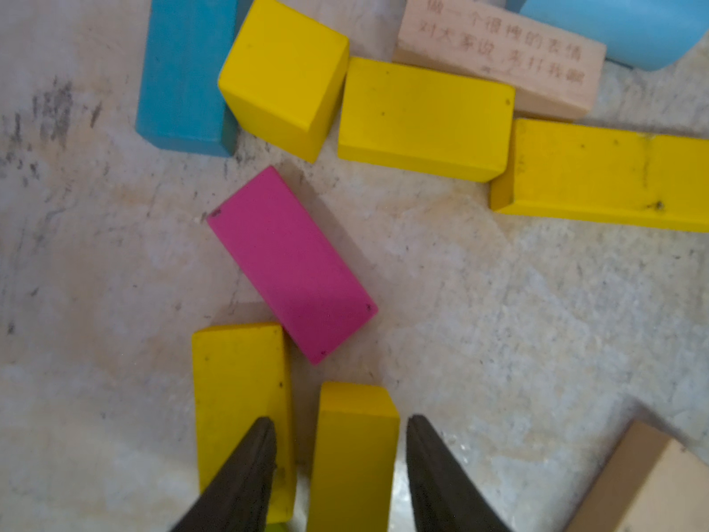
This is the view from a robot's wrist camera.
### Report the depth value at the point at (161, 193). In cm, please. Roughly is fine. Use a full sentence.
Along the camera's viewing axis, the point at (161, 193) is 11 centimeters out.

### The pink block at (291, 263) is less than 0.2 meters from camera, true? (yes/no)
yes

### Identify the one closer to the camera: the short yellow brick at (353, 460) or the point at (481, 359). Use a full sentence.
Of the short yellow brick at (353, 460) and the point at (481, 359), the camera is closer to the short yellow brick at (353, 460).

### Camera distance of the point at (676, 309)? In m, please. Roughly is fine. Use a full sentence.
The estimated depth of the point at (676, 309) from the camera is 0.13 meters.

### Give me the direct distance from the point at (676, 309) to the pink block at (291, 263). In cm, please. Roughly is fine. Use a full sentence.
The Euclidean distance from the point at (676, 309) to the pink block at (291, 263) measures 16 centimeters.

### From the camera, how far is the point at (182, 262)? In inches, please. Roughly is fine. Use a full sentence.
The depth of the point at (182, 262) is 4 inches.

